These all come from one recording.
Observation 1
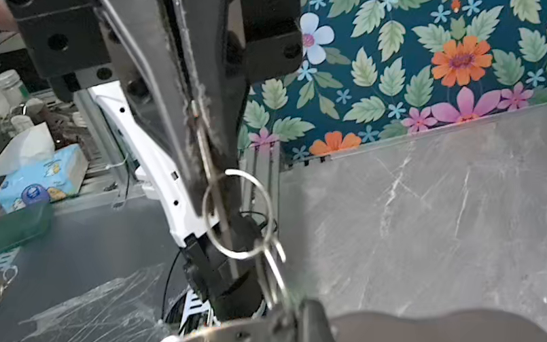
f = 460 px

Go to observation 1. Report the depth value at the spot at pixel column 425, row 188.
68.6 centimeters.

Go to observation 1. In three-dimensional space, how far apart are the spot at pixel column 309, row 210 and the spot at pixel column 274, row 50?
55.4 centimeters.

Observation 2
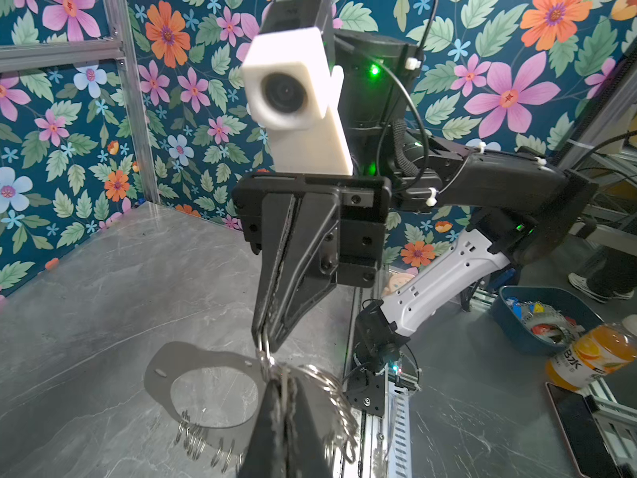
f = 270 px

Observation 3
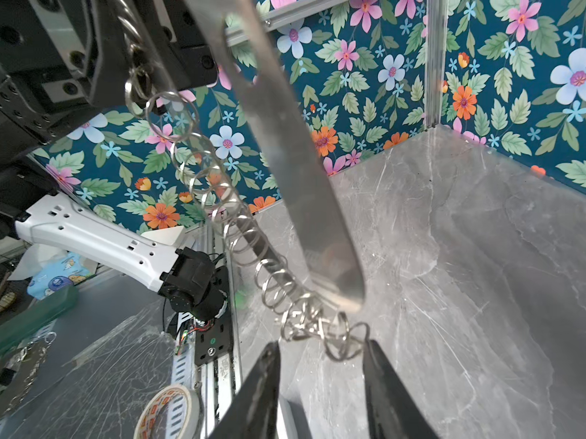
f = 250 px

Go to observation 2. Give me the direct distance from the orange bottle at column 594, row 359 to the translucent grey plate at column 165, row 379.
83.1 centimeters.

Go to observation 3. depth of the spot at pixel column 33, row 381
58.7 centimeters.

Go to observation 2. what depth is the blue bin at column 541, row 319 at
74.7 centimeters.

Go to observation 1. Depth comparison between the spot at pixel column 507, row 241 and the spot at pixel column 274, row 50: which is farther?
The spot at pixel column 507, row 241.

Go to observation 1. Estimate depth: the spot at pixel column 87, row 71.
17.3 centimeters.

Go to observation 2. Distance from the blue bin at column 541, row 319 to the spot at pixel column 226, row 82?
96.8 centimeters.

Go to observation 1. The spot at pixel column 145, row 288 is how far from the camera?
70.2 centimeters.

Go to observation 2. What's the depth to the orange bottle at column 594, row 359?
59.2 centimeters.

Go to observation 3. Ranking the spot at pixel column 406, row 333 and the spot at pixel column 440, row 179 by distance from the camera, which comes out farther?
The spot at pixel column 440, row 179.

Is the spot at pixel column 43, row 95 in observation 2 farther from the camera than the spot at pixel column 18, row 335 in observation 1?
No.

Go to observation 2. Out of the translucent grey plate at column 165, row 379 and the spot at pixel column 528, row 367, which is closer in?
The translucent grey plate at column 165, row 379.

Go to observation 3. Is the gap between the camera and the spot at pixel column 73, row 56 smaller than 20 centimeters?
Yes.

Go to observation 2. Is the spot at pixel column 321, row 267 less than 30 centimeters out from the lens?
Yes.

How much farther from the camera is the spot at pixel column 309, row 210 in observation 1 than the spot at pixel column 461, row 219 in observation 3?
24.4 centimeters.

